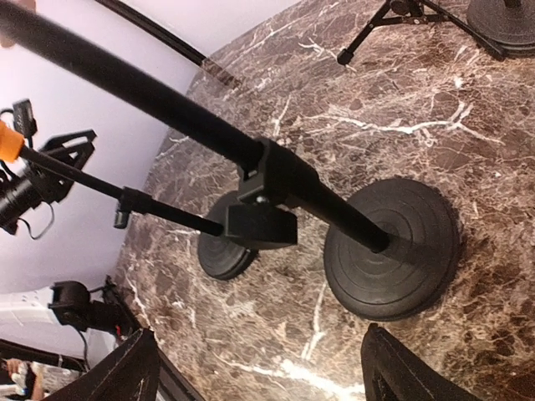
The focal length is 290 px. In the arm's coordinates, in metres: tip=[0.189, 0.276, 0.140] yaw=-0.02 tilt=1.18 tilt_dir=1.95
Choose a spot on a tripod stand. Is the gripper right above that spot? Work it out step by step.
Tripod stand: at (416, 18)
Spot straight below the gripper: (388, 344)
Offset right in the picture ≈ 0.134 m
Offset up in the picture ≈ 0.287 m
Picture right, in the arm's axes = (cos(yaw), sin(yaw)) = (cos(-0.02), sin(-0.02)) = (1.000, -0.020)
Picture up, in the arm's axes = (-sin(yaw), cos(yaw)) = (0.020, 1.000)
Move = offset right × picture right + offset up × picture up = 0.134 × (1.000, -0.020) + 0.287 × (0.020, 1.000) = (0.140, 0.284) m
New position = tip + move = (0.189, 0.276) + (0.140, 0.284) = (0.329, 0.560) m
Length of the move = √(0.140² + 0.284²) = 0.317 m
Lined up (within 0.02 m)? 0.317 ≥ 0.02, so no
